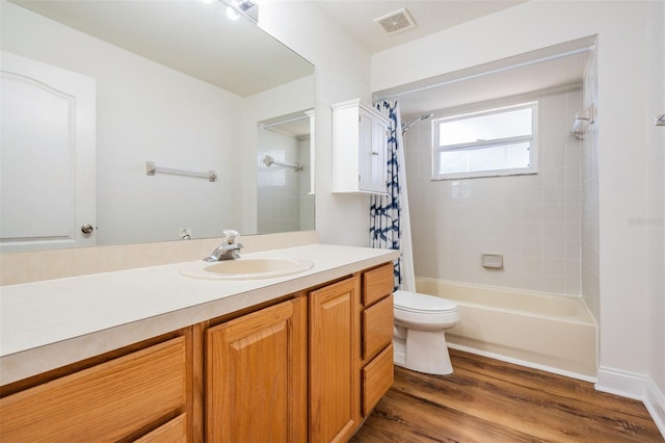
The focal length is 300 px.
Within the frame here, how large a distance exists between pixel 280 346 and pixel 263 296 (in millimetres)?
176

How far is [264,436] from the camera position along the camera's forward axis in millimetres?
824

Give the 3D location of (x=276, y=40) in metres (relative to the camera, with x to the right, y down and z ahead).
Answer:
(-0.32, -1.03, 1.69)

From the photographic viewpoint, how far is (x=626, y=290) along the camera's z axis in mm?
1672

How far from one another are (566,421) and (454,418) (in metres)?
0.56

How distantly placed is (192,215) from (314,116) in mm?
1049

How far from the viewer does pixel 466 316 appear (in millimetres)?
2289

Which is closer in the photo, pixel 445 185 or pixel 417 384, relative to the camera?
pixel 417 384

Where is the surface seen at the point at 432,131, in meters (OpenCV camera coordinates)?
(1.08, -0.97, 3.22)

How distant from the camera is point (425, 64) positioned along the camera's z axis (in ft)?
7.60

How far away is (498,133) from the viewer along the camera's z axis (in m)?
2.92

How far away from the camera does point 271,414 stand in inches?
33.4

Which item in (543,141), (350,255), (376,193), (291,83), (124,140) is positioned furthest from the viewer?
(543,141)

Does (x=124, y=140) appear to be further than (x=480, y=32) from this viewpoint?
No

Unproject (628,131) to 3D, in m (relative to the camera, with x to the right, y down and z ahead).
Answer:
(1.66, -0.51, 1.67)

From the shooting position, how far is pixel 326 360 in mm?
1073

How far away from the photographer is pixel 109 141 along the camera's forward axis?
104 centimetres

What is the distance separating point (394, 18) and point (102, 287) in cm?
232

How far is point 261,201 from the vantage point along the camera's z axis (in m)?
1.63

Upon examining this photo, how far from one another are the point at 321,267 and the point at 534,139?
2653 millimetres

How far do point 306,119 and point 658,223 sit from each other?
1996 mm

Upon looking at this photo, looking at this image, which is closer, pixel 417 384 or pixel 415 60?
pixel 417 384

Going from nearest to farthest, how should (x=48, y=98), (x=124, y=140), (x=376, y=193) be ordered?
(x=48, y=98), (x=124, y=140), (x=376, y=193)
